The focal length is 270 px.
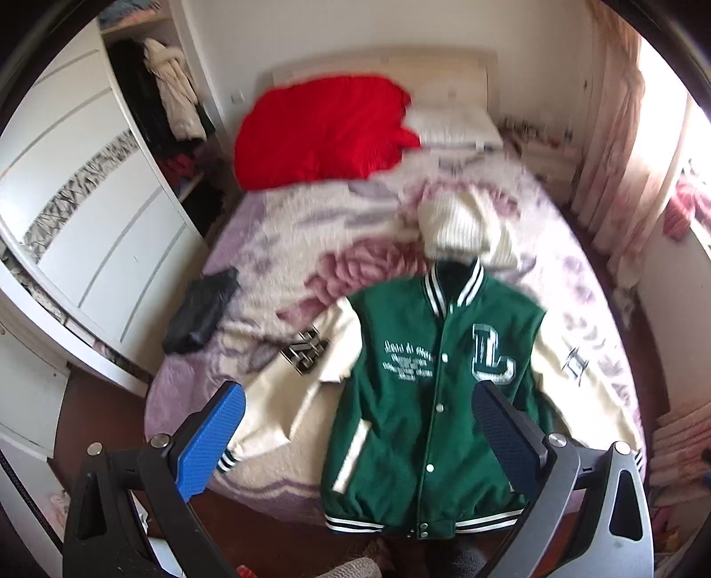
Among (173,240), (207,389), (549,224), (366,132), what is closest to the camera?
(207,389)

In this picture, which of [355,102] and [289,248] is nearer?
[289,248]

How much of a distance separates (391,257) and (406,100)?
3.567 ft

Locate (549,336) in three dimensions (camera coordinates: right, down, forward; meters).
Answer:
(0.433, 0.078, 0.501)

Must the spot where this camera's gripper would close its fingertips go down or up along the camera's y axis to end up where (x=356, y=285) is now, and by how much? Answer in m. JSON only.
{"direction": "up", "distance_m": 0.079}

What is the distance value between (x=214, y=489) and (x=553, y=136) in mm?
2373

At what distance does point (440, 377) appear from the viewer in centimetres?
51.6

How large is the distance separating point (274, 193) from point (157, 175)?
0.74 metres

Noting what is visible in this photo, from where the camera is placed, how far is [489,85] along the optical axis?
108.9 centimetres

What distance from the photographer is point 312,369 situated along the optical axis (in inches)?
23.31

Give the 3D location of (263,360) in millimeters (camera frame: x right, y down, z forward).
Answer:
(-229, 144, 634)

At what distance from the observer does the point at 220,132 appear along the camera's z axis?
158.1 centimetres

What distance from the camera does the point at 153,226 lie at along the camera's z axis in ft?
3.62

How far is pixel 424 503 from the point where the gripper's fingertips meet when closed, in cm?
41.2

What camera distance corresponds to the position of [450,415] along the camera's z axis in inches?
18.25

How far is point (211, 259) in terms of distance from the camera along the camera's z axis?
0.92 m

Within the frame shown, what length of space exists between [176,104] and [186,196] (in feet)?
2.10

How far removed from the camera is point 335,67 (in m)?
1.14

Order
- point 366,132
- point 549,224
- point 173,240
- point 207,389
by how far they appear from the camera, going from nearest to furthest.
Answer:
point 207,389, point 549,224, point 366,132, point 173,240

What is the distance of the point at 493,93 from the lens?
112.4 centimetres

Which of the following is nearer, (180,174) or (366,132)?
(366,132)

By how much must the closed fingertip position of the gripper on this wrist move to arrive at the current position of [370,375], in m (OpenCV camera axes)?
(0.030, 0.117, 0.422)

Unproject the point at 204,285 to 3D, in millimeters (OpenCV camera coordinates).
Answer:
(-497, -55, 792)

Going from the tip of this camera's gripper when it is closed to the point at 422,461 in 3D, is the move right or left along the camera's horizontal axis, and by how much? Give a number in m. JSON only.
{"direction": "right", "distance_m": 0.120}

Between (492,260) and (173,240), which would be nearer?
(492,260)

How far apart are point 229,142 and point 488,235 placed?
1.97m

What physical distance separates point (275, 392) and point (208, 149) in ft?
6.26
